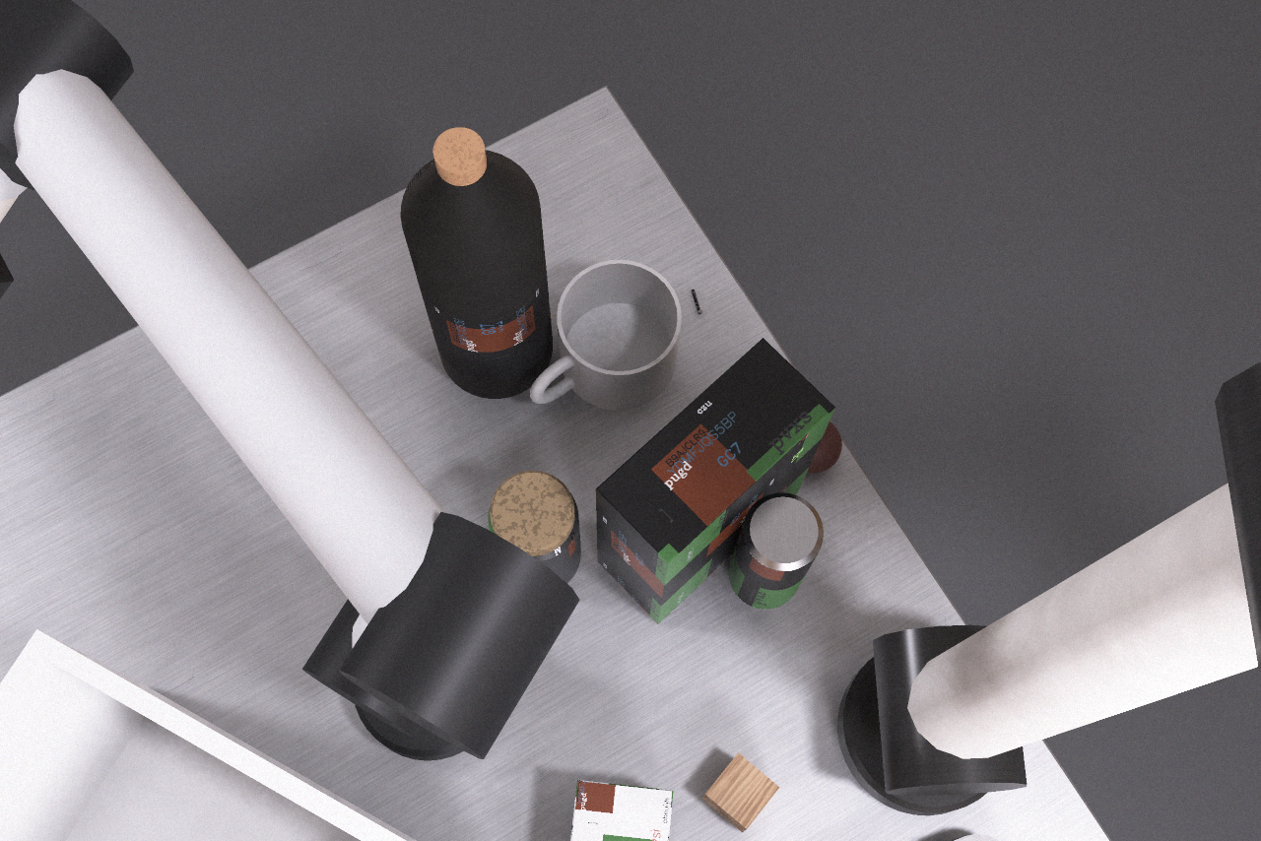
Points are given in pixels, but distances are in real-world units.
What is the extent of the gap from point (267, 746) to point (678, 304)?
0.431m

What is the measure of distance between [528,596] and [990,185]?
5.305 feet

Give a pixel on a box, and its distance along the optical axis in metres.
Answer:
(707,479), 0.932 metres

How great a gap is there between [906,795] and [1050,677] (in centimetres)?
30.3

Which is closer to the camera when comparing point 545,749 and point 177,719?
point 177,719

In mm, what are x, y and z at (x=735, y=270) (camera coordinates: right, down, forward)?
(145, -208, 2090)

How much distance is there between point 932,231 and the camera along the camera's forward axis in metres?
2.113

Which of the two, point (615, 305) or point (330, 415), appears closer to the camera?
point (330, 415)

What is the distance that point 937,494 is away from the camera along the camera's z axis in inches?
78.40

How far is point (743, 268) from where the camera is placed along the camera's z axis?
82.32 inches

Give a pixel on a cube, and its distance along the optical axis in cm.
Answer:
(741, 793), 103.0 cm

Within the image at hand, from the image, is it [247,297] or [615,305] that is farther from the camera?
[615,305]

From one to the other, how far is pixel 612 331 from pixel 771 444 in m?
0.266

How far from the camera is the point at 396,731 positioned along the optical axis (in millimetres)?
1041

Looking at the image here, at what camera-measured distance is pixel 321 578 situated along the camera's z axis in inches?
43.68

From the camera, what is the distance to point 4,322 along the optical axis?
204.9 cm

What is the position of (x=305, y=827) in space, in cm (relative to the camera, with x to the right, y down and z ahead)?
(-22.6, 28.4, 105.0)

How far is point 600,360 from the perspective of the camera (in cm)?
116.3

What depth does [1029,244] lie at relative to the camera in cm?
210.9
